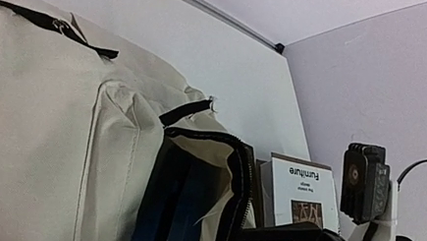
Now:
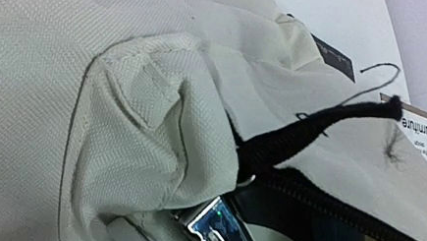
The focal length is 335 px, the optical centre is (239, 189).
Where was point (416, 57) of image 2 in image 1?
[312, 106]
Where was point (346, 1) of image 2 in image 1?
[252, 72]
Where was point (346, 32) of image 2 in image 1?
[250, 98]
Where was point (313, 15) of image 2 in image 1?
[224, 90]
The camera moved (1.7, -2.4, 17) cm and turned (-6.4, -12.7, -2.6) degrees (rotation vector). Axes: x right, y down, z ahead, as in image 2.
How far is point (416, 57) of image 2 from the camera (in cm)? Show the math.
Same point in image 1: (312, 106)
Lens distortion: too large to triangulate
Depth ≈ 58.2 cm
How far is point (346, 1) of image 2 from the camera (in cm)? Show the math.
Same point in image 1: (252, 72)
Lens distortion: too large to triangulate
Depth ≈ 41.7 cm
